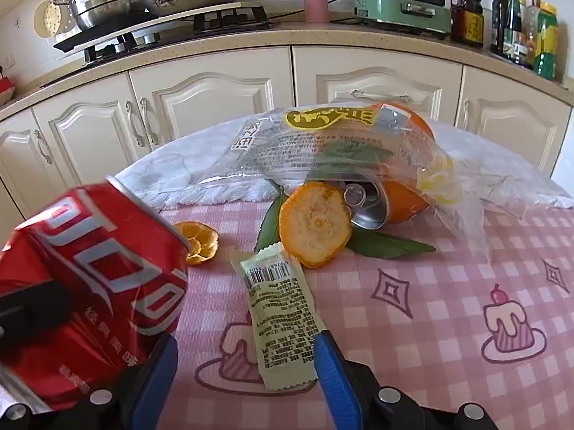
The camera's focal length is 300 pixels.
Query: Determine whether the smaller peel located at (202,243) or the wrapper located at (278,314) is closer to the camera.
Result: The nearer one is the wrapper.
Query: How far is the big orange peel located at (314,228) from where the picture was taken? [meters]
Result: It's 0.165 m away.
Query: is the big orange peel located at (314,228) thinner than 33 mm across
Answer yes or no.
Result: no
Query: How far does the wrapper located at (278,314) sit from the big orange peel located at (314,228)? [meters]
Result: Close to 0.053 m.
